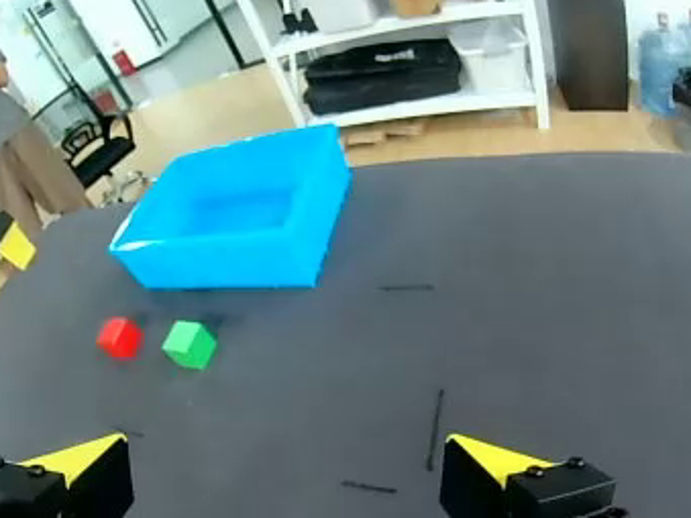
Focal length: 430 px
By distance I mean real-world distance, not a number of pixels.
**Question:** What is the distance between the spot at (480, 278) and the spot at (166, 96), measured point to point?
**Answer:** ~423 centimetres

**Question:** What's the spatial distance between the spot at (588, 262) and the spot at (263, 325)?
**Answer:** ~28 centimetres

**Question:** What's the distance from my viewpoint to the spot at (480, 278)?
**Answer:** ~34 centimetres

**Question:** hey which is further back, the spot at (588, 262) or the spot at (266, 90)
**Answer:** the spot at (266, 90)

**Question:** At what distance from the camera does the spot at (221, 21) appear?
**Answer:** ~317 centimetres

